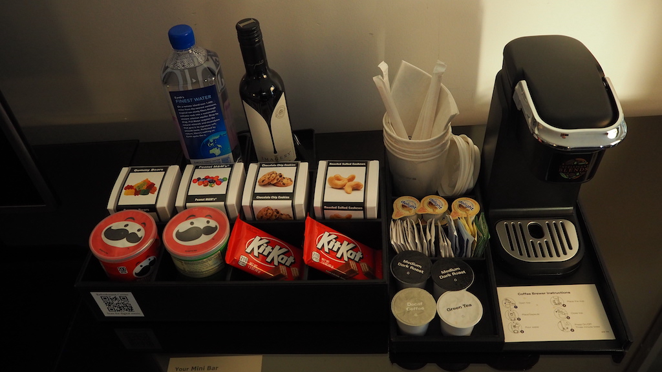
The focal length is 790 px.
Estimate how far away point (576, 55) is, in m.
0.932
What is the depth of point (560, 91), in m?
0.893
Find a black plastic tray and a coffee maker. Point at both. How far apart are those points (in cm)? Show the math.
Black plastic tray: at (253, 290), depth ≈ 95.2 cm
Coffee maker: at (545, 150), depth ≈ 89.3 cm
Gap in the image plane ≈ 37.4 cm
Depth gap = 95.2 - 89.3 = 5.9 cm
Distance = sqrt(gap in the image plane^2 + depth gap^2) = sqrt(37.4^2 + 5.9^2) = 37.9 cm
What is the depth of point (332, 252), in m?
0.987
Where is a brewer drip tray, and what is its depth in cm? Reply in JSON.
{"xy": [539, 239], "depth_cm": 101.1}
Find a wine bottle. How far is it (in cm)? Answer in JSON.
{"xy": [264, 99], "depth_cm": 104.4}
